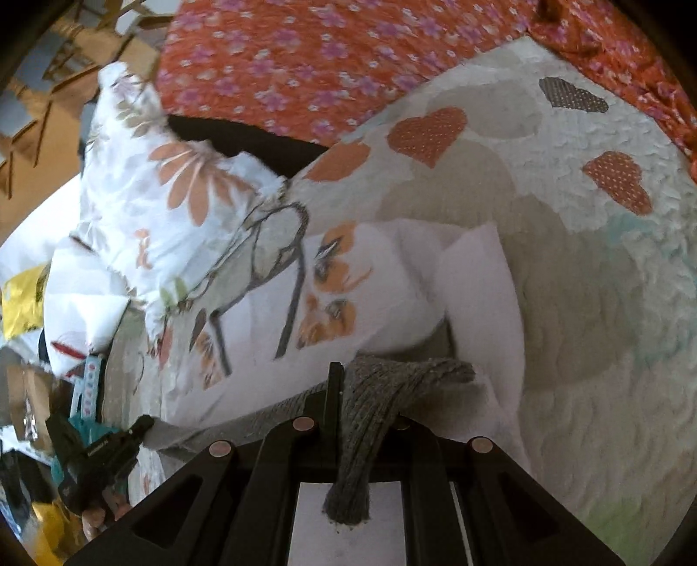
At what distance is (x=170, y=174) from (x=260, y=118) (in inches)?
5.96

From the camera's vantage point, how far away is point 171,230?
32.6 centimetres

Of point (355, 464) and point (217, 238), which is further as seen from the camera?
point (217, 238)

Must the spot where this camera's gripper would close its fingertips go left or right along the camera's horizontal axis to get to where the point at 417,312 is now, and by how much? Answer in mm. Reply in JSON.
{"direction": "right", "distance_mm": 42}

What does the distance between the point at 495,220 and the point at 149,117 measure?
1.452 feet

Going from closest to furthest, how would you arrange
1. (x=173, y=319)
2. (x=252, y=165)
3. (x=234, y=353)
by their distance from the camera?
(x=234, y=353) → (x=252, y=165) → (x=173, y=319)

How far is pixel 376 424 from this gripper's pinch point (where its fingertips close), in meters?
0.052

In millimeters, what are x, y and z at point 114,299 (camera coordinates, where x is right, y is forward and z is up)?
(-660, 558, -1)

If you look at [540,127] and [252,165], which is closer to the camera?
[540,127]

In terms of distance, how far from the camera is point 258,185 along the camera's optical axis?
352 mm

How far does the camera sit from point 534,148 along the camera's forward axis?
144mm

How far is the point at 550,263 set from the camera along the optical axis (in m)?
0.123

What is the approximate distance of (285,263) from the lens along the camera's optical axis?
264 mm

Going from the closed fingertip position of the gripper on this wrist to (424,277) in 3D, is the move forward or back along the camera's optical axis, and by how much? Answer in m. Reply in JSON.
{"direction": "forward", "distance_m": 0.031}

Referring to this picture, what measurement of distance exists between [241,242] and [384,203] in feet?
0.738

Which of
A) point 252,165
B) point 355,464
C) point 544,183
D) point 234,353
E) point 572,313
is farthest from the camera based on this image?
point 252,165

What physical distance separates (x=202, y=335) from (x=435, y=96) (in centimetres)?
43.6

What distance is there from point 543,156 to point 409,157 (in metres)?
0.121

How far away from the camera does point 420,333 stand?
0.146 m

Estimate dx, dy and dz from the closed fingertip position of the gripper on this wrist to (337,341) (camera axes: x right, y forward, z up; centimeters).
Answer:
(-0.6, 5.0, 0.8)

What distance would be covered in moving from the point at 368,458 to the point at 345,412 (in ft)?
0.069

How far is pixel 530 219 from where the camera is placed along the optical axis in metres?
0.137

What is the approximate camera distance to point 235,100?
0.908 feet

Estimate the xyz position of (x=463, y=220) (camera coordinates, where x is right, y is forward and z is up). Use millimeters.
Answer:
(82, 166, 55)

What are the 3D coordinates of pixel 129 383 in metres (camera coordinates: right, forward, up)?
(-0.591, 0.533, -0.231)

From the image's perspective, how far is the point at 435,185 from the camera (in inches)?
7.40

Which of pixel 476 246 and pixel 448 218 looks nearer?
pixel 476 246
